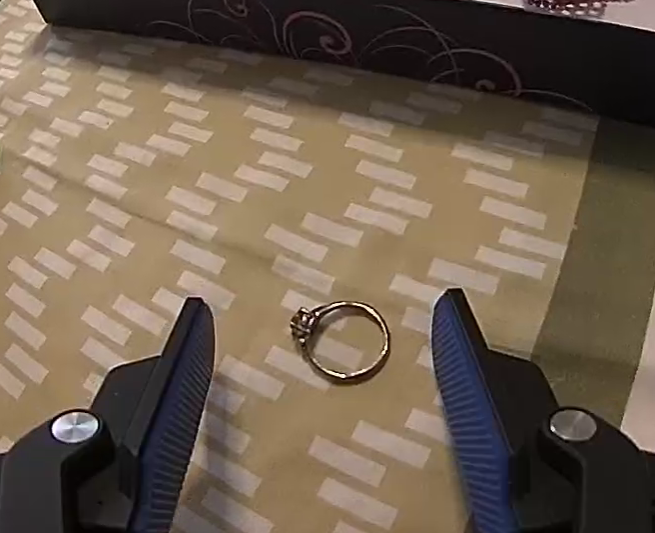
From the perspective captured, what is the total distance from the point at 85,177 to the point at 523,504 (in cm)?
15.4

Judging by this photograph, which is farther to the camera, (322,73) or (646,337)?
(322,73)

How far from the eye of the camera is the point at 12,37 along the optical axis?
0.233 metres

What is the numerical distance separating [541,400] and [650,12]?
0.146 metres

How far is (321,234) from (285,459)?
56mm

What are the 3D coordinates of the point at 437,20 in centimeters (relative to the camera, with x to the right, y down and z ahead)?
(2.9, -6.2, 14.7)

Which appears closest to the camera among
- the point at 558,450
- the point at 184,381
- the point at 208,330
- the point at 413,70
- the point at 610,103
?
the point at 558,450

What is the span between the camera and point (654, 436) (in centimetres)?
10.8

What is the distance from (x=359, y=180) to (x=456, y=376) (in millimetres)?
67

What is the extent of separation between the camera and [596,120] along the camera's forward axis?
150 mm

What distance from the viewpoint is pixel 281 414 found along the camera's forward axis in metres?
0.128

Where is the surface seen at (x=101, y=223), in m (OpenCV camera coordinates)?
(-0.064, -0.011, 0.165)

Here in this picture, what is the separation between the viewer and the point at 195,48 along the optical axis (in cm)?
20.0

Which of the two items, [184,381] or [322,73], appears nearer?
[184,381]

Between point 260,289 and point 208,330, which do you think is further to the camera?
point 260,289

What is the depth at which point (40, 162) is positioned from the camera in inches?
7.24

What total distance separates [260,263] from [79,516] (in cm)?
8.7

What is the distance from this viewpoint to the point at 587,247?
133mm

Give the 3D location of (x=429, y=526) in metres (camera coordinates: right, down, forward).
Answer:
(0.019, 0.051, 0.110)

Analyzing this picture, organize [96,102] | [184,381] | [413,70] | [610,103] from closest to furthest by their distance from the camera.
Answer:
[184,381], [610,103], [413,70], [96,102]

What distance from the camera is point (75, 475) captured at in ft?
0.242

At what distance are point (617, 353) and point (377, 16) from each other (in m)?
0.105

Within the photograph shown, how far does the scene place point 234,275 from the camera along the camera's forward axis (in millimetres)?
148
